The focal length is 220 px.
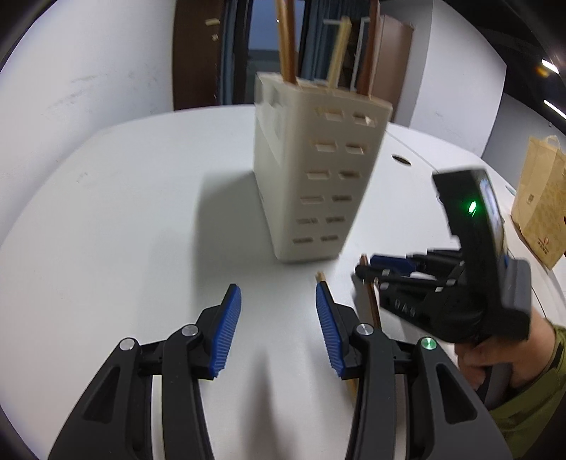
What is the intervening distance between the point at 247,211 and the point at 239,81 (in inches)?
117.56

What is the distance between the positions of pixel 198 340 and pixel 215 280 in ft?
0.44

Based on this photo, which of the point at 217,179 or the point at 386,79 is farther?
the point at 386,79

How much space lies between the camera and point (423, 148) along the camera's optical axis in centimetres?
65.1

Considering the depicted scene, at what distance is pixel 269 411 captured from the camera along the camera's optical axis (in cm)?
12.1

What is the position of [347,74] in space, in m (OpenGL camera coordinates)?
(0.812, 1.968, -1.985)

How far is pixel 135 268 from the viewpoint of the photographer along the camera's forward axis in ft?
0.65

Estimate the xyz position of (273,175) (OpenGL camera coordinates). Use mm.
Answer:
(-6, 55, -187)

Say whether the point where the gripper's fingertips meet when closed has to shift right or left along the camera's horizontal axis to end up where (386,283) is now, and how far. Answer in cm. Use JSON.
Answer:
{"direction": "right", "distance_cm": 8.4}

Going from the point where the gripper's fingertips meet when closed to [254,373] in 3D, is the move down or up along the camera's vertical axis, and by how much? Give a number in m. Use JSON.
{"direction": "down", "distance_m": 0.069}

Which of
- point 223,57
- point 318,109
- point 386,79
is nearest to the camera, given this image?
point 318,109

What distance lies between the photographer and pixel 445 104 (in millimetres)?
1515

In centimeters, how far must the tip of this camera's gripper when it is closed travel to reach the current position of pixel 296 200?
7.1

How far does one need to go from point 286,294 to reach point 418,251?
0.638 feet

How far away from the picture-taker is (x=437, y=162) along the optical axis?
22.39 inches

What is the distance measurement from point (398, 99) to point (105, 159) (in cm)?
256.8

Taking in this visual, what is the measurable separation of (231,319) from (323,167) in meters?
0.11

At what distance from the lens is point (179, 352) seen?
0.202 ft

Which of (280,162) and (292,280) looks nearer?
(280,162)

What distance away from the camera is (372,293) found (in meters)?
0.20

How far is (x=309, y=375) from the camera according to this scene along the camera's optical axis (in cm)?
14.4

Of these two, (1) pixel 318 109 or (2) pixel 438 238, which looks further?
(2) pixel 438 238

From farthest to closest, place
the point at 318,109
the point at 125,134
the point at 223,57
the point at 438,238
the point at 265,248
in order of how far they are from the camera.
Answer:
the point at 223,57
the point at 125,134
the point at 438,238
the point at 265,248
the point at 318,109

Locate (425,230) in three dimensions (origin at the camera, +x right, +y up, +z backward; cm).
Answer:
(22.7, 1.1, -28.6)

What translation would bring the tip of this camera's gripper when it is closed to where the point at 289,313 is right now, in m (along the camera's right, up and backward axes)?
(0.008, -0.032, -0.052)

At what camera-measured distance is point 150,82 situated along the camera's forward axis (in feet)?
3.41

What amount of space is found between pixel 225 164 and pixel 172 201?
0.13m
